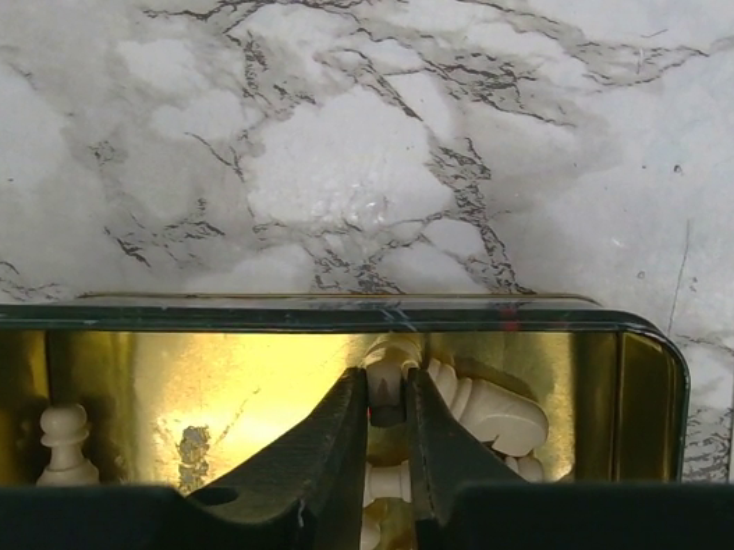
Please report the distance between the lens and pixel column 177, row 325. Tell me briefly.
=> Depth: 13.0cm.
Distance, pixel column 609, row 242 to pixel column 177, row 325? Tell me briefly.
=> Around 11.8cm.
Depth of pixel column 13, row 208 from the viewer? Tell me briefly.
=> Roughly 19.0cm.
Based on this photo, what's the distance between pixel column 13, row 208 and pixel column 123, row 428? Tell me briefly.
=> Just about 7.4cm.
